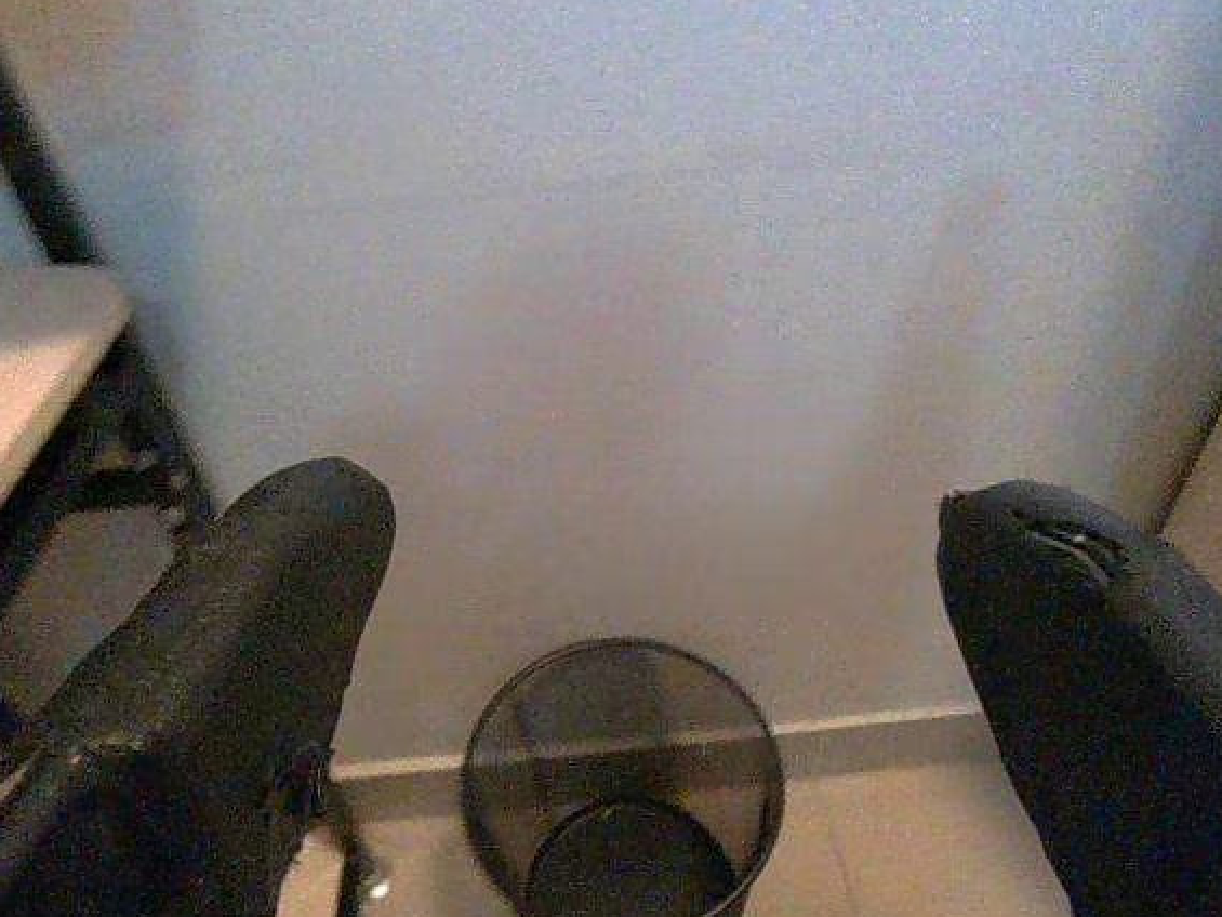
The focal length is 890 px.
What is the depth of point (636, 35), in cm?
48.5
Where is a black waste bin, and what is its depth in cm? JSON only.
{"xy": [621, 773], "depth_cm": 91.9}
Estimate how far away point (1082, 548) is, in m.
0.079
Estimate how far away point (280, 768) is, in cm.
7.1
